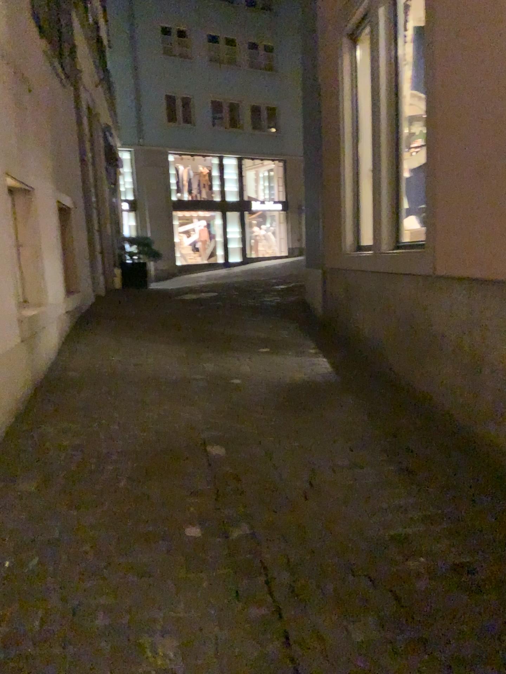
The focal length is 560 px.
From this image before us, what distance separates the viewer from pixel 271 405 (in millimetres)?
3783

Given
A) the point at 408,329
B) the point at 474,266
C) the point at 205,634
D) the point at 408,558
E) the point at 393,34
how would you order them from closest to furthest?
1. the point at 205,634
2. the point at 408,558
3. the point at 474,266
4. the point at 408,329
5. the point at 393,34

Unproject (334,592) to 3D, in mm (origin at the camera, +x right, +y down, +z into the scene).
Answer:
(293, 929, 1981)

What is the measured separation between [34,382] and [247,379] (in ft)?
5.25

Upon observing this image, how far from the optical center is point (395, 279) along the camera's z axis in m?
4.06

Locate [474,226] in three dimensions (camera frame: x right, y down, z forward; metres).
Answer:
(1.15, -0.54, 2.91)

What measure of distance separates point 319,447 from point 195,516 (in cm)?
90

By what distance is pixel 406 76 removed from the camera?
424 cm

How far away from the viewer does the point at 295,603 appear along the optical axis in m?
1.94

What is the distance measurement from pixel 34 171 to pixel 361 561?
3945 mm

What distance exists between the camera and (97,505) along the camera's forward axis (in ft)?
8.52

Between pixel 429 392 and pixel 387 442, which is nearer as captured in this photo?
pixel 387 442

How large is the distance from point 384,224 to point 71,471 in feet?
9.76

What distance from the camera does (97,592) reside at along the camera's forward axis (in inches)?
79.2

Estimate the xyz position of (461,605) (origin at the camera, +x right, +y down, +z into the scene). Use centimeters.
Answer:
(70, 92, 188)

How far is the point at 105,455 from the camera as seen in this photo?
3096 millimetres

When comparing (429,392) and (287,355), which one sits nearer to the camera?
(429,392)

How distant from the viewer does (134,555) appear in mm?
2221

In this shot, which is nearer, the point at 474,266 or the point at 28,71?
the point at 474,266

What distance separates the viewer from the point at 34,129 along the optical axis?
15.2ft

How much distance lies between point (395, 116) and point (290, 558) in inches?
137

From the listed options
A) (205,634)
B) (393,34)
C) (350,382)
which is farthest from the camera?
(393,34)

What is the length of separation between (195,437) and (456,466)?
1.46 meters
